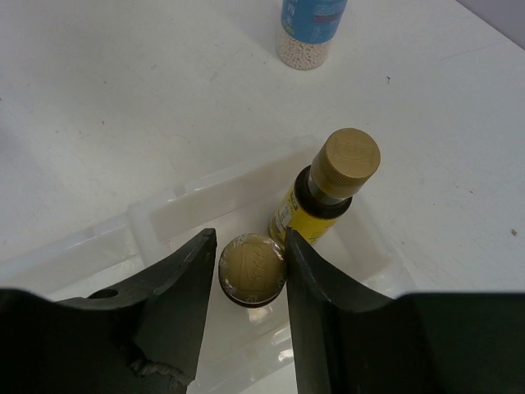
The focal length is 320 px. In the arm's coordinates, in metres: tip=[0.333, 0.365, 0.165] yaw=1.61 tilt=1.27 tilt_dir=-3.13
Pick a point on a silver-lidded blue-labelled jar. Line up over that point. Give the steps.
Silver-lidded blue-labelled jar: at (308, 25)
Spot straight below the gripper: (249, 237)
Error right in the image ~ 0.054 m
Error up in the image ~ 0.224 m
Image right, in the arm's axes = (cos(yaw), sin(yaw)) = (cos(1.61), sin(1.61)) = (-0.039, 0.999)
Image up, in the arm's axes = (-sin(yaw), cos(yaw)) = (-0.999, -0.039)
Move = error right * image right + error up * image up = 0.054 * (-0.039, 0.999) + 0.224 * (-0.999, -0.039) = (-0.226, 0.045) m
Goal = tip + move = (0.333, 0.365) + (-0.226, 0.045) = (0.107, 0.410) m
Length of the move = sqrt((-0.226)**2 + 0.045**2) = 0.230 m
Lined up to begin with (within 0.02 m)? 0.230 >= 0.02, so no
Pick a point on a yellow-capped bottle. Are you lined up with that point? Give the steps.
Yellow-capped bottle: at (320, 194)
Spot straight below the gripper: (249, 237)
Error right in the image ~ 0.039 m
Error up in the image ~ 0.030 m
Image right, in the arm's axes = (cos(yaw), sin(yaw)) = (cos(1.61), sin(1.61)) = (-0.039, 0.999)
Image up, in the arm's axes = (-sin(yaw), cos(yaw)) = (-0.999, -0.039)
Move = error right * image right + error up * image up = 0.039 * (-0.039, 0.999) + 0.030 * (-0.999, -0.039) = (-0.031, 0.038) m
Goal = tip + move = (0.333, 0.365) + (-0.031, 0.038) = (0.302, 0.403) m
Length of the move = sqrt((-0.031)**2 + 0.038**2) = 0.049 m
Lined up (within 0.02 m)? 0.049 >= 0.02, so no
